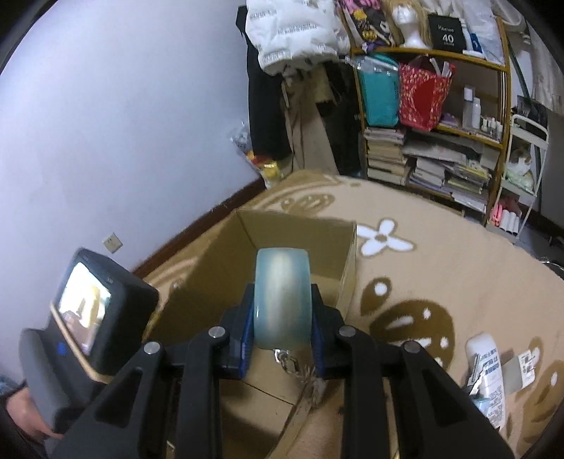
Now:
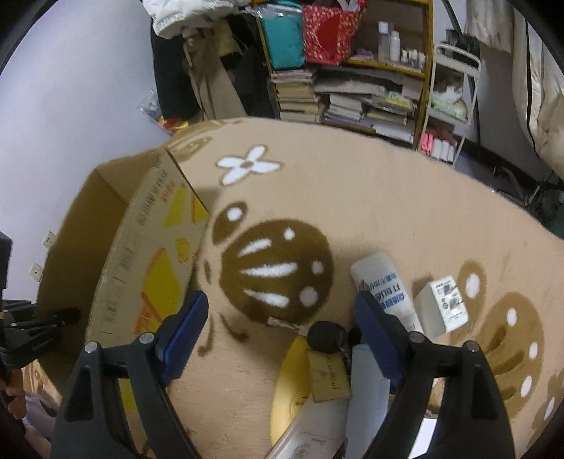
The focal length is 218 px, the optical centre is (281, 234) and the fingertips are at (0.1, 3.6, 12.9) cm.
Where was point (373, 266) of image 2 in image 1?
[483, 343]
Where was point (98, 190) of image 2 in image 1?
[235, 234]
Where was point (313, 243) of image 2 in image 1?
[443, 323]
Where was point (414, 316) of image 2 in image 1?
[501, 378]
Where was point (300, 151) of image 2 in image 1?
[426, 232]
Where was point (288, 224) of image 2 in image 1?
[426, 305]
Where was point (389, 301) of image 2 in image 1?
[490, 368]
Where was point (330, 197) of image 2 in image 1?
[453, 282]
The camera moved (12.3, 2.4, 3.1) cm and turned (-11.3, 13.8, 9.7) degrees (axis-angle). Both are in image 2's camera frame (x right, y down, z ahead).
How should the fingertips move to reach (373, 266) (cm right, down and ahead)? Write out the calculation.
Same point in image 1: (483, 343)
Lens distortion: too large to triangulate
Depth ≈ 18.2 cm
Right of the camera ≈ 8.3 cm
Down from the camera ≈ 2.8 cm
From the fingertips = (right, down, depth) - fingertips = (8.3, 2.8, 18.2) - (0.1, 3.6, 12.9) = (8.2, -0.8, 5.3) cm
If I closed now, would that point be between the fingertips? no
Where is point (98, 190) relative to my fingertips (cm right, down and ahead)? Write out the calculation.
Same point in image 1: (235, 234)
Lens distortion: too large to triangulate
Depth ≈ 20.4 cm
Right of the camera ≈ -23.9 cm
Down from the camera ≈ -5.7 cm
From the fingertips = (right, down, depth) - fingertips = (-23.9, -5.7, 20.4) - (0.1, 3.6, 12.9) = (-24.0, -9.3, 7.5) cm
If I closed now, would that point be between the fingertips? no
